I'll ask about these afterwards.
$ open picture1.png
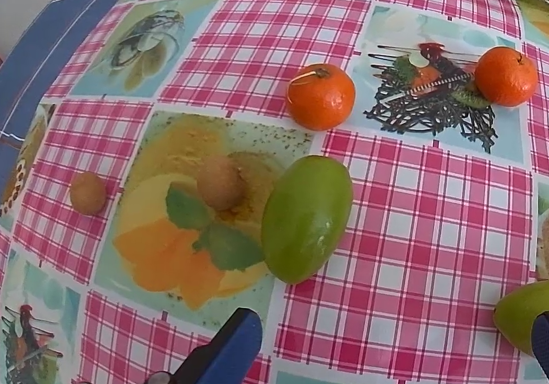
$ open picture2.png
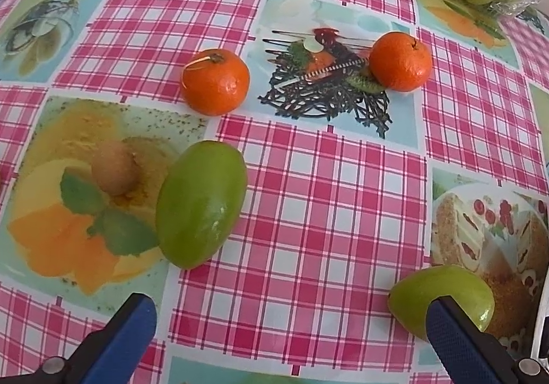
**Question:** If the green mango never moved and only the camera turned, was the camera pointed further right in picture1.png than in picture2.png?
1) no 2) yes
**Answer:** 1

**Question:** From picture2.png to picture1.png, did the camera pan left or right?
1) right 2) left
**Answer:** 2

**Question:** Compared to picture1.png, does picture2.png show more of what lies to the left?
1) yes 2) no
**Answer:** 2

